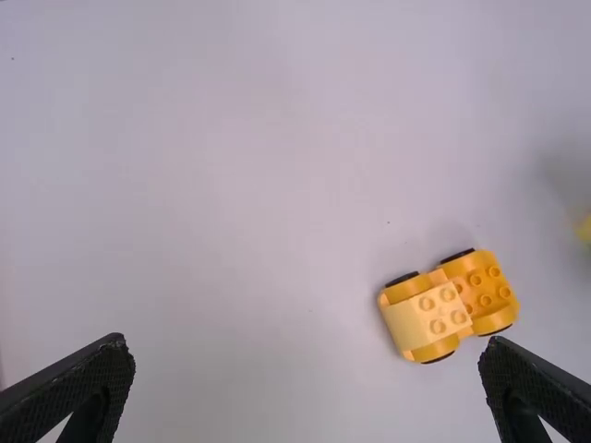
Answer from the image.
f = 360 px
the dark wheel @ <468, 251> sideways correction (millimetres; count right as positive) = 125
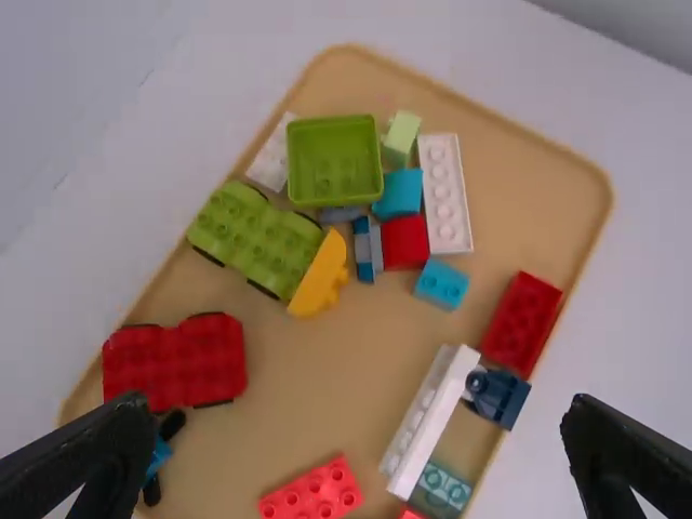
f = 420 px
the glossy red block @ <524, 316> sideways correction (millimetres; count right as positive) = 114
